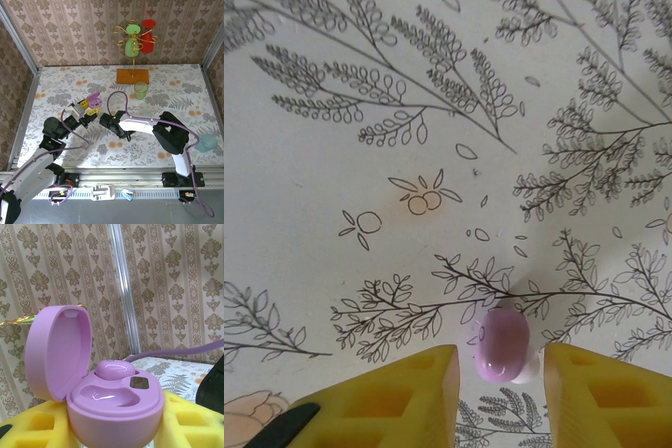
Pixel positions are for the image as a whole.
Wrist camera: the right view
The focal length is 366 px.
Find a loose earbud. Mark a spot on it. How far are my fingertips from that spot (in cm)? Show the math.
Where the fingertips would meet: at (503, 362), depth ≈ 9.3 cm
Loose earbud: at (500, 338), depth ≈ 10.4 cm
Forward = object depth - fingertip depth = 10.4 - 9.3 = 1.1 cm
Right of the fingertips ≈ -0.1 cm
Down from the fingertips ≈ -0.3 cm
Straight-line distance = √(forward² + right² + down²) = √(1.1² + (-0.1)² + (-0.3)²) = 1.1 cm
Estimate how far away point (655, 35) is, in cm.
11.4
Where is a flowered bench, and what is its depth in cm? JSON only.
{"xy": [337, 186], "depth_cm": 8.6}
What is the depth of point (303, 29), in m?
0.076
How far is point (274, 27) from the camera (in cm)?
7.4
